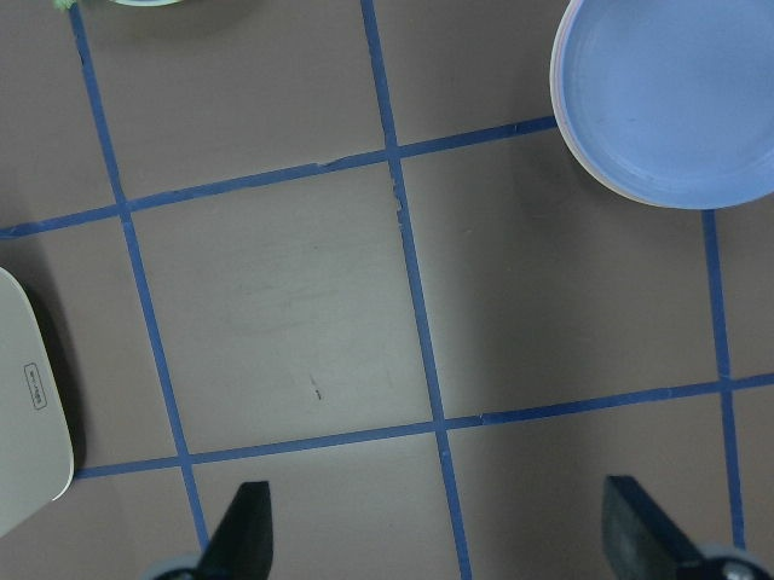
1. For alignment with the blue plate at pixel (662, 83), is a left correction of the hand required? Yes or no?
No.
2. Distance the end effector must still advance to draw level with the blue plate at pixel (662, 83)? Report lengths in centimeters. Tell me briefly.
That'd be 29.1 cm.
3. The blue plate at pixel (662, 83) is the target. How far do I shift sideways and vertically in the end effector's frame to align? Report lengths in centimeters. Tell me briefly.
It's 19.3 cm right and 18.5 cm up.
